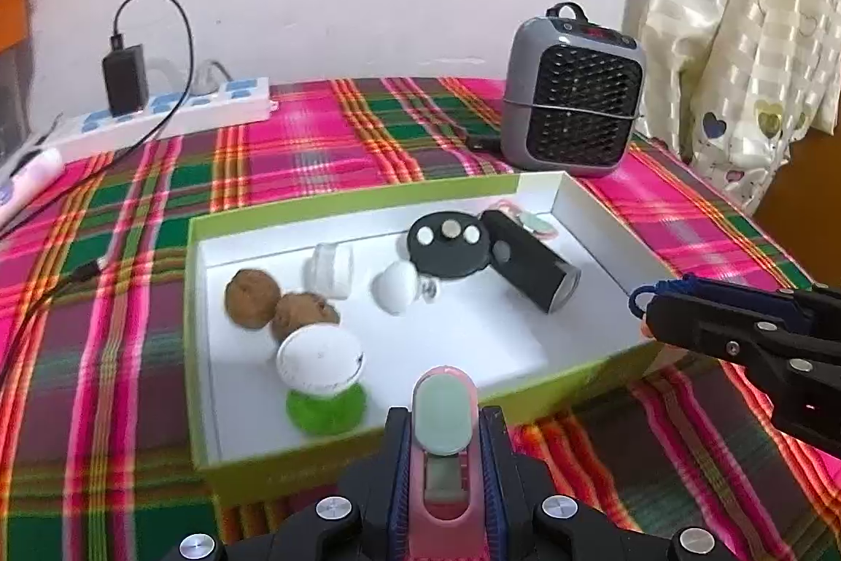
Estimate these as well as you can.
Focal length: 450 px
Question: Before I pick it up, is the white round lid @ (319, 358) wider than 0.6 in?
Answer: Yes

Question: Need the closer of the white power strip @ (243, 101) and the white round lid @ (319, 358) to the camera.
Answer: The white round lid

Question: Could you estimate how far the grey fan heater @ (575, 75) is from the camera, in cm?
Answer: 29.7 cm

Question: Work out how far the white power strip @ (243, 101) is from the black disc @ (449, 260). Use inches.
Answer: 11.3 in

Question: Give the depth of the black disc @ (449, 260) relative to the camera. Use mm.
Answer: 244 mm

